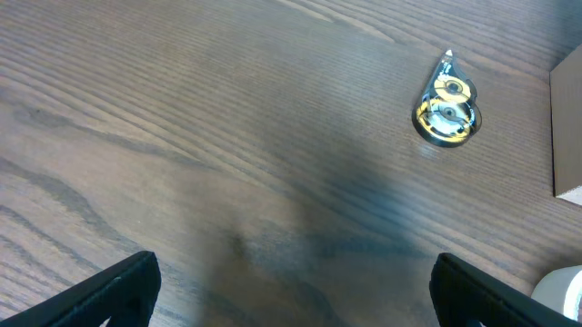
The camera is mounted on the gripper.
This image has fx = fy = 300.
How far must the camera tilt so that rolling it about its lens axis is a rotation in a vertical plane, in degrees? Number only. 62
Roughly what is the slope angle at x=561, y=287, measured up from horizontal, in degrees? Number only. 83
